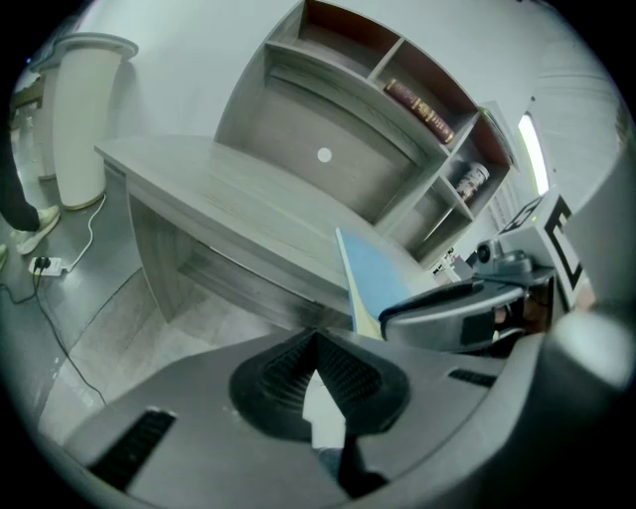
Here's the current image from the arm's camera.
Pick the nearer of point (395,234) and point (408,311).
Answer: point (408,311)
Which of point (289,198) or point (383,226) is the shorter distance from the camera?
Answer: point (289,198)
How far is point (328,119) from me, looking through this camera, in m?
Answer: 0.391 metres
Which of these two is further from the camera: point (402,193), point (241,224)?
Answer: point (402,193)
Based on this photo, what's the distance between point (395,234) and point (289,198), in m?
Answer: 0.494 metres
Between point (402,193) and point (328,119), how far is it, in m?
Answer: 0.353 metres
